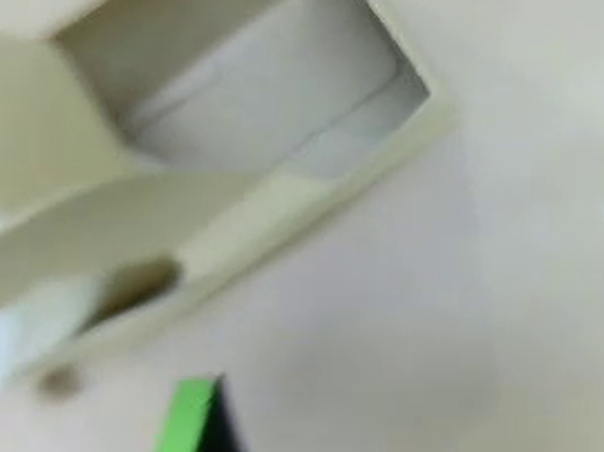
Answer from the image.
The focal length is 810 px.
Estimate the distance from the camera to the surface at [571, 262].
=> ~30.2 centimeters
Say the depth of the surface at [276, 292].
=> ~33.6 centimeters
From this vantage point, how far off is the surface at [560, 117]?
=> ~30.1 centimeters
Say the depth of the surface at [189, 166].
=> ~34.5 centimeters
How far is the surface at [531, 421] from where the picture was taken?
=> ~30.9 centimeters
Give me the range from the camera to the surface at [484, 437].
=> ~31.4 centimeters
